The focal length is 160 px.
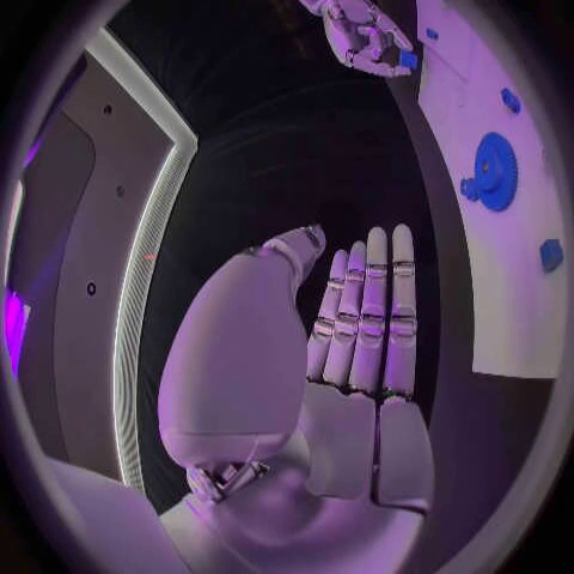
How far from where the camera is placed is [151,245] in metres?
0.86
